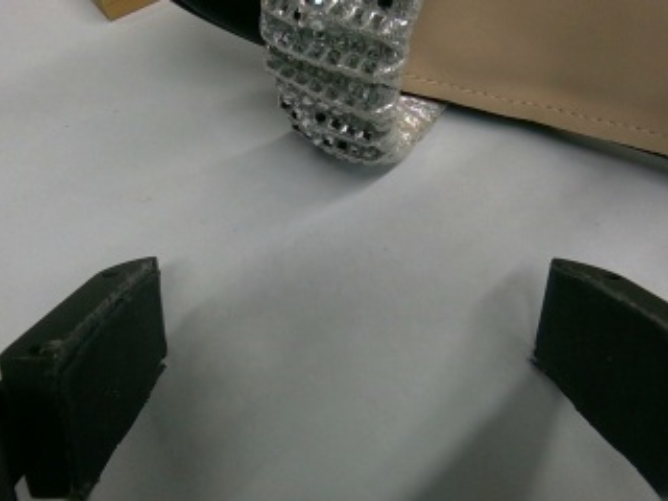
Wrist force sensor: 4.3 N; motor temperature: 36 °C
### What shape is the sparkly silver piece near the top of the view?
A curved, looping band

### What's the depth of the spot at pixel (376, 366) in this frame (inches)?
4.2 inches.

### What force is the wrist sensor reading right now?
4.3 N

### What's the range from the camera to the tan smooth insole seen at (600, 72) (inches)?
4.6 inches.

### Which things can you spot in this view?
Two dark gripper fingers, a glittery silver strap, a tan stitched piece, and part of a yellowish-brown object in the top left corner, all over a pale surface.

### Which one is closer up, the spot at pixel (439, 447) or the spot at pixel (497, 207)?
The spot at pixel (439, 447).

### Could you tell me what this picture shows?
A close-up from a gripper with its two dark fingers open above a pale surface, facing a tan stitched item with a sparkly strap at the top.

